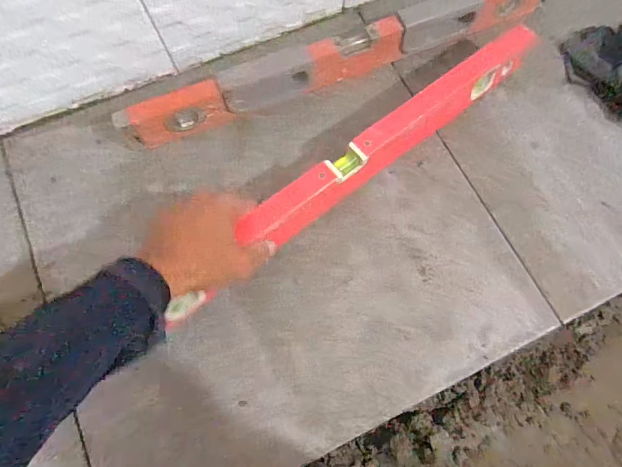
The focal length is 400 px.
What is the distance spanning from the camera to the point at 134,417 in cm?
41.0

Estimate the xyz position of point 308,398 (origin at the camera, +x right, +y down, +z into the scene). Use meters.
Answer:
(-0.002, 0.175, 0.416)

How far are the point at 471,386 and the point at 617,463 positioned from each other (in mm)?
194

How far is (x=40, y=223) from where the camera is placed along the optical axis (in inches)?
19.06

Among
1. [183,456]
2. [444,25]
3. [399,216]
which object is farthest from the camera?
[444,25]

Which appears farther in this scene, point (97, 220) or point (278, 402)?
point (97, 220)

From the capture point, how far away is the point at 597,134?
0.503 m

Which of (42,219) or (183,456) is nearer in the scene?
(183,456)

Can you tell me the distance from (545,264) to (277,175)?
1.105 feet

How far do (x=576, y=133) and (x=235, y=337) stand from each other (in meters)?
0.497

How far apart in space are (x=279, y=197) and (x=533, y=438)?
1.278 ft

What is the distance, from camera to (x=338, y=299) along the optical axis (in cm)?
44.2

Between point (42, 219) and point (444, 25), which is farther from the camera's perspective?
point (444, 25)

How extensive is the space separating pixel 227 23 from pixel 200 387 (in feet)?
1.479

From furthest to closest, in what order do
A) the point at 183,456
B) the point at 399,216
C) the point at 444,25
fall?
the point at 444,25 > the point at 399,216 > the point at 183,456

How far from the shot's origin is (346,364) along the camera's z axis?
0.425 metres

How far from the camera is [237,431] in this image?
0.408m

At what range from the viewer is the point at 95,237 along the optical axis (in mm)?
479

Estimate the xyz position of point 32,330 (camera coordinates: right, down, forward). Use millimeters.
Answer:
(-188, 66, 276)

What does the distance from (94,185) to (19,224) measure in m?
0.093

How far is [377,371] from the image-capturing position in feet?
1.376

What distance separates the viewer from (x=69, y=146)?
52.4 cm

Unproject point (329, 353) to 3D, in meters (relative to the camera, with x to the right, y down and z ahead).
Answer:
(0.021, 0.132, 0.429)
